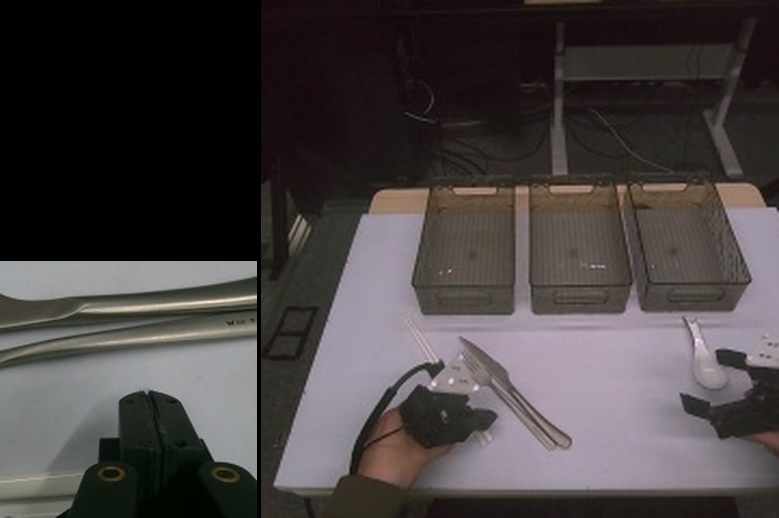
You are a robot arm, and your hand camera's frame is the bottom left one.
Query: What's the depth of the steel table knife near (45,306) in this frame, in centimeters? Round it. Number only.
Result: 13
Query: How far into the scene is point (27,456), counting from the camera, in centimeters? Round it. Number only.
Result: 11
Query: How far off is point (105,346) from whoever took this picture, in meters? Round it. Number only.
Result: 0.13
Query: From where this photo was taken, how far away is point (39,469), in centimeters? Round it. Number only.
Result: 11
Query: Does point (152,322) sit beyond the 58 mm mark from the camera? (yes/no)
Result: Yes.
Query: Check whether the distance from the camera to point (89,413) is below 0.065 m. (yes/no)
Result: No.
